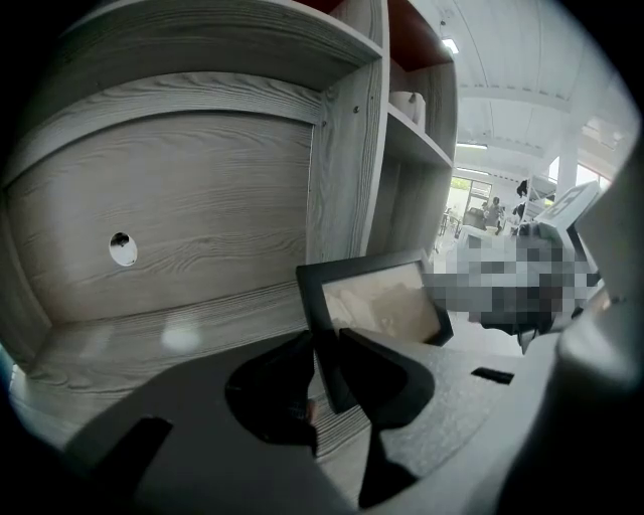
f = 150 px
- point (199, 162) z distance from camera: 14.2 cm.
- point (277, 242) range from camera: 24.9 cm.
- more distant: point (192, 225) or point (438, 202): Point (438, 202).
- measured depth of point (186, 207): 15.5 cm.
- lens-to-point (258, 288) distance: 26.1 cm.
